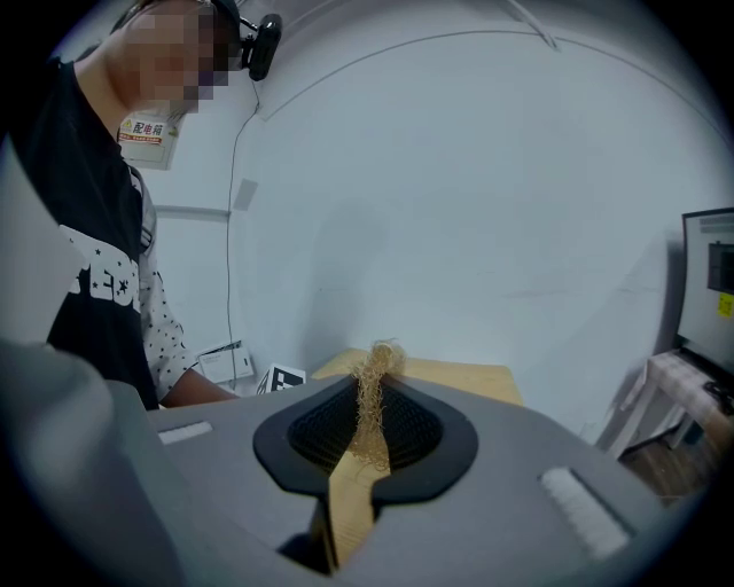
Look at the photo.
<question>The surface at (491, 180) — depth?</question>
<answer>The surface at (491, 180) is at a depth of 39.7 cm.</answer>
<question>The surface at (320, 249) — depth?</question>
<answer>The surface at (320, 249) is at a depth of 68.7 cm.</answer>
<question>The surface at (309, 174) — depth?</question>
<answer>The surface at (309, 174) is at a depth of 66.5 cm.</answer>
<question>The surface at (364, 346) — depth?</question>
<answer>The surface at (364, 346) is at a depth of 66.5 cm.</answer>
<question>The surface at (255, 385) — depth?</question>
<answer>The surface at (255, 385) is at a depth of 90.6 cm.</answer>
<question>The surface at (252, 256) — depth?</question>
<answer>The surface at (252, 256) is at a depth of 91.4 cm.</answer>
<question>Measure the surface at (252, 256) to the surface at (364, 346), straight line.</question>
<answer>The surface at (252, 256) and the surface at (364, 346) sit about 83.5 cm from each other.</answer>
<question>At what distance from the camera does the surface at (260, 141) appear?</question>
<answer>In camera coordinates, the surface at (260, 141) has a depth of 79.5 cm.</answer>
